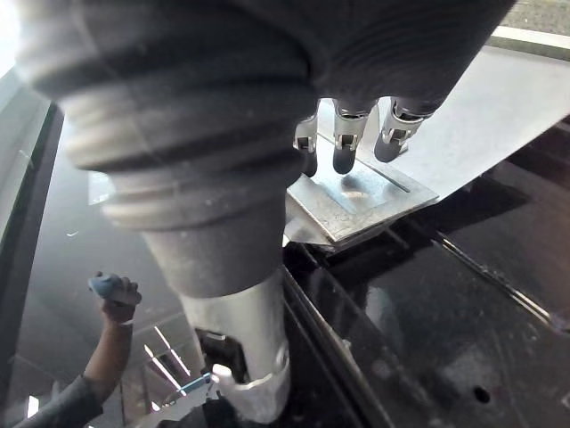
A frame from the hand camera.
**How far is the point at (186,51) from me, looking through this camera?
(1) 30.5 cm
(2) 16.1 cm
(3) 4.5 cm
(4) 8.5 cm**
3

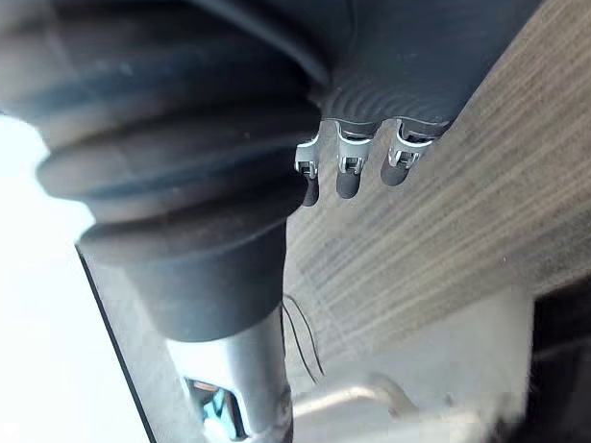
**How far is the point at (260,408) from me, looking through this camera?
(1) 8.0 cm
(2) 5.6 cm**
1

